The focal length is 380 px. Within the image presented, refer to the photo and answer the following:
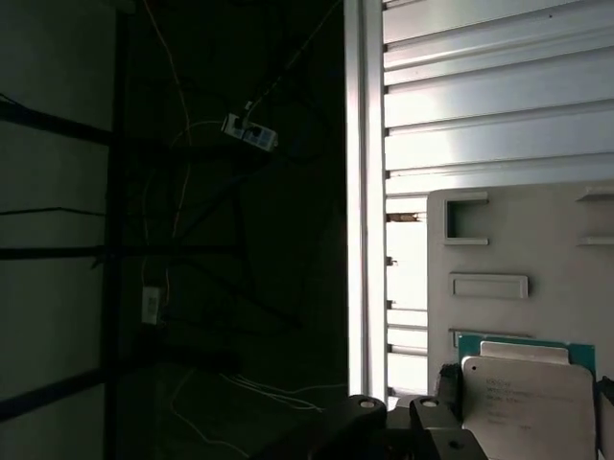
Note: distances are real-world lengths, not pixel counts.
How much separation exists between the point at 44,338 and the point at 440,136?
1489mm

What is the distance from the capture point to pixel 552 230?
257 mm

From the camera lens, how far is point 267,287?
125.7 cm

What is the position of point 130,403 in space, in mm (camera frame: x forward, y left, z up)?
(1477, 683, -654)

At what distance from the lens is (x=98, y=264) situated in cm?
149.1

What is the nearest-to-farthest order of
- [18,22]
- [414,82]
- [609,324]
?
1. [609,324]
2. [414,82]
3. [18,22]

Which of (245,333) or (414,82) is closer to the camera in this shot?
(414,82)

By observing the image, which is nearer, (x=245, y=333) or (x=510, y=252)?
(x=510, y=252)

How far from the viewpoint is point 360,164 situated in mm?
329

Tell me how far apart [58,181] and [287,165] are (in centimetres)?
82.9

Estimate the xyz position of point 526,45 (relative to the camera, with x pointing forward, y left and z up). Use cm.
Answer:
(28.8, -16.9, 14.7)

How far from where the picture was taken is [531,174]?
28.7 cm

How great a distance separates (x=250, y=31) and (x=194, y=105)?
0.327 m

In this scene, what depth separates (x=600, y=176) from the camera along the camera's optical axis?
10.70 inches

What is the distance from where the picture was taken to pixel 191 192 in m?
1.368

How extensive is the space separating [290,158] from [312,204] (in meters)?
0.169

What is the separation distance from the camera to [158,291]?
142.7cm
